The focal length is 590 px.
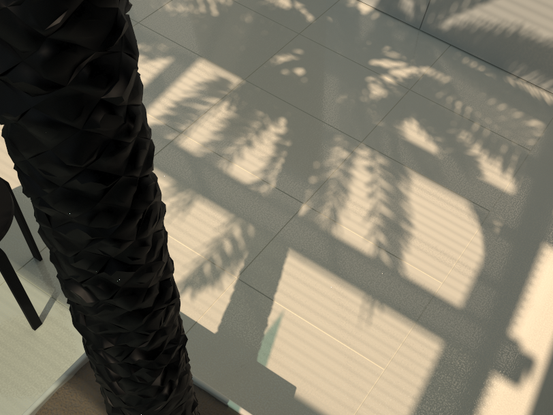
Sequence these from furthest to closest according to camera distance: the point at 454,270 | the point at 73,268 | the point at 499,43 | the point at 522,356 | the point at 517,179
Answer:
the point at 499,43, the point at 517,179, the point at 454,270, the point at 522,356, the point at 73,268

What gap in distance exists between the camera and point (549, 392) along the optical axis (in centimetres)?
351

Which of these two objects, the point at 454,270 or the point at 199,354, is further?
the point at 454,270

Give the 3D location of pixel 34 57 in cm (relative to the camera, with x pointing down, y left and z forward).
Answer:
(-19, 32, 87)

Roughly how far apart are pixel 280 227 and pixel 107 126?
328 centimetres

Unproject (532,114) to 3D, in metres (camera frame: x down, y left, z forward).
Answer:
(-0.77, -2.18, 5.28)

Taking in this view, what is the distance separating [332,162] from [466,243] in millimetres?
1182

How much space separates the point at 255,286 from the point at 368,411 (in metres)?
1.11

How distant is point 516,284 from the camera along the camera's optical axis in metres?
4.06

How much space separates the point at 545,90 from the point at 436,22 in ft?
3.80

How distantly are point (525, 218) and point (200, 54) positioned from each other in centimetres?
298

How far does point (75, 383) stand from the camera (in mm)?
2716

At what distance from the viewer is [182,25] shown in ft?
18.6

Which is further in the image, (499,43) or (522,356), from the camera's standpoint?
(499,43)

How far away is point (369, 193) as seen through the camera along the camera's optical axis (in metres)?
4.52

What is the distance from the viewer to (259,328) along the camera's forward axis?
3.68 metres

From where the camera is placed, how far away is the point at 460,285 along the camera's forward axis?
13.2ft

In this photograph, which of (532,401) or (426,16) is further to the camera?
(426,16)

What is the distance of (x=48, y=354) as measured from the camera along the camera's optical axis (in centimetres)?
346

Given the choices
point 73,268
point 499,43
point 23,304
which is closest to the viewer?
point 73,268

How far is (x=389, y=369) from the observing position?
3.55 m

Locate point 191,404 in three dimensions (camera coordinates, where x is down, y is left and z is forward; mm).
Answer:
(638, 281, 1875)

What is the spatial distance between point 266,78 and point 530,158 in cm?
225
